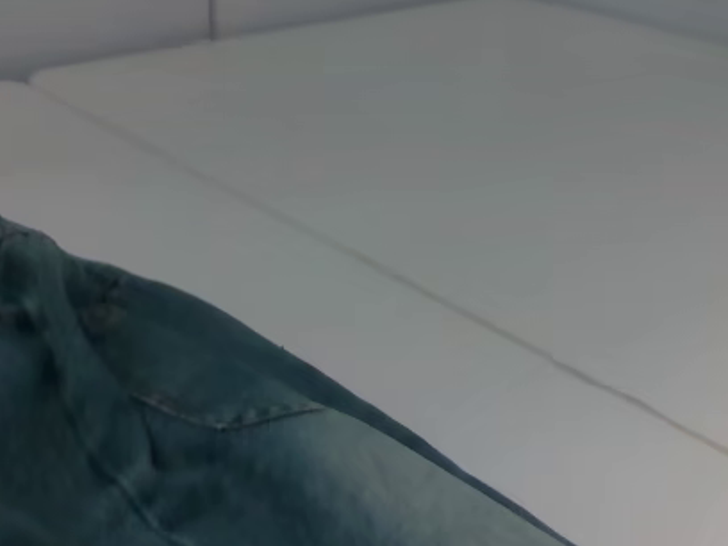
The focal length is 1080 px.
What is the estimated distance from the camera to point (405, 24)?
3.563 ft

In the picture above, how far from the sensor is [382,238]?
608mm

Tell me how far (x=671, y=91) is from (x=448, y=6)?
34.6cm

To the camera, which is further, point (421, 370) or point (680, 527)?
point (421, 370)

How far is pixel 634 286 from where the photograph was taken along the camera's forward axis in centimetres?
57.0

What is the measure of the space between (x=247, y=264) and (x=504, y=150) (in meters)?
0.258

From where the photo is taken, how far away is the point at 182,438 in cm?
37.3

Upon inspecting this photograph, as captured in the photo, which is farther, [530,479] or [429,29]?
[429,29]

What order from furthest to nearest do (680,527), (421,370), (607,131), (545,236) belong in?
(607,131) > (545,236) > (421,370) > (680,527)

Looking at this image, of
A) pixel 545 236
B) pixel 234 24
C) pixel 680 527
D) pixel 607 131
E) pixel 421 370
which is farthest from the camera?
pixel 234 24

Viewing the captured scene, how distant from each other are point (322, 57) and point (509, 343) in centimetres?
51.1

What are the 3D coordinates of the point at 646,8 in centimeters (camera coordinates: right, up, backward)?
(29.0, 27.3, -111.8)

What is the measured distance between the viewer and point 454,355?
0.494 m

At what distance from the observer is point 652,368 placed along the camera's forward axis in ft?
1.619

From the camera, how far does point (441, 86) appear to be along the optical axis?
35.02 inches

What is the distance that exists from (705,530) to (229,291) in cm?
25.3

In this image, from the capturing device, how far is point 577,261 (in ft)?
1.949

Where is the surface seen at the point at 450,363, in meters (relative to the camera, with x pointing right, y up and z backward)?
(0.039, -0.040, -0.487)

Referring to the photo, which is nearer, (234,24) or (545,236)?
(545,236)

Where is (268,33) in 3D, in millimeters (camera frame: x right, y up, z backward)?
(-92, 231, -1031)

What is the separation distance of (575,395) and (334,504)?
0.520 feet

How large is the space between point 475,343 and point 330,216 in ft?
0.519

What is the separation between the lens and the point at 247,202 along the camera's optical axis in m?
0.644
